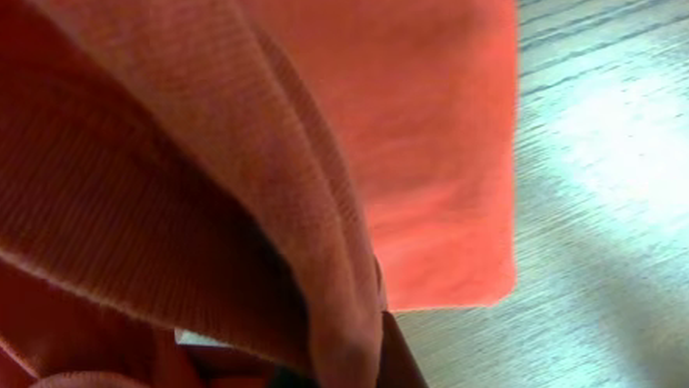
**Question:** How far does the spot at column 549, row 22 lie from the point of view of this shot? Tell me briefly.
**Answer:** Close to 19.9 centimetres.

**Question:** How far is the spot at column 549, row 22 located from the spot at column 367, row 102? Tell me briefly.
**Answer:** Around 9.1 centimetres.

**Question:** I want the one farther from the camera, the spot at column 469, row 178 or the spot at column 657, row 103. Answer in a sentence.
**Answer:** The spot at column 657, row 103 is the more distant one.

